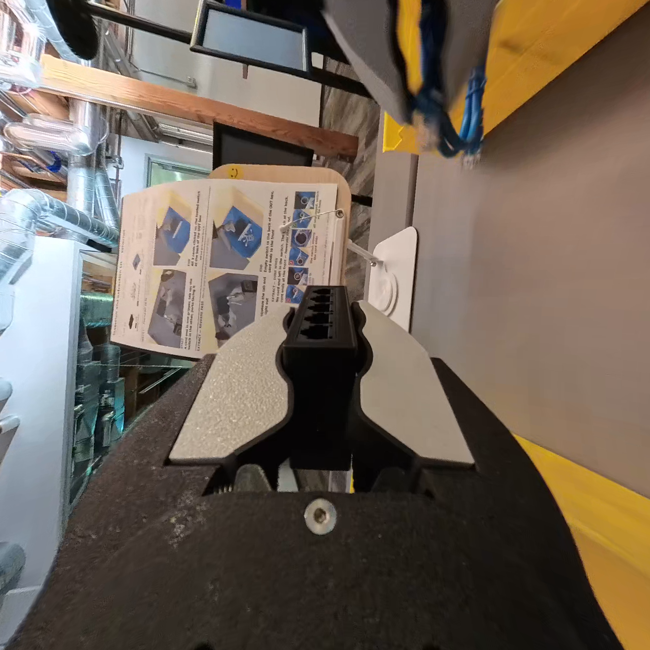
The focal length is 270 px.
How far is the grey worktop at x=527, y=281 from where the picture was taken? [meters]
About 0.263 m from the camera.
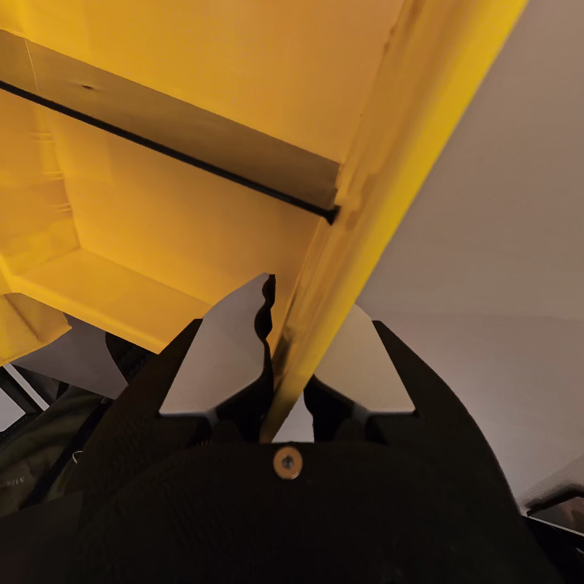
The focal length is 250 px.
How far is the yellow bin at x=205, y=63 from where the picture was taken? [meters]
About 0.112 m from the camera.
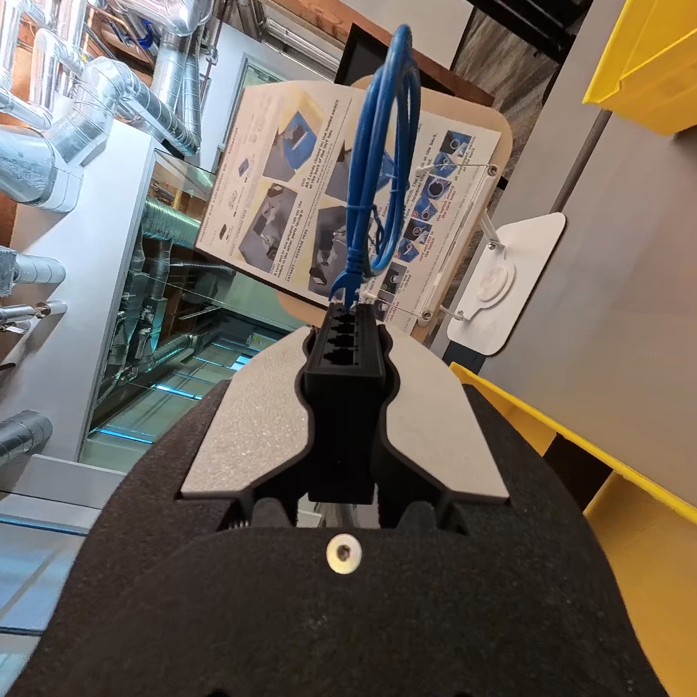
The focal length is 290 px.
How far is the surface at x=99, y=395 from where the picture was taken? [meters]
About 3.202 m from the camera.
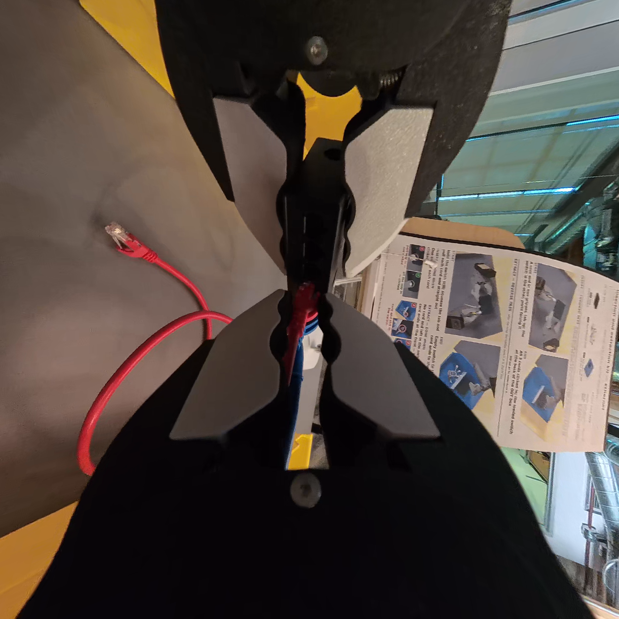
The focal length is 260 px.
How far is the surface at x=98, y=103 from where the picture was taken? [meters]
About 0.184 m from the camera.
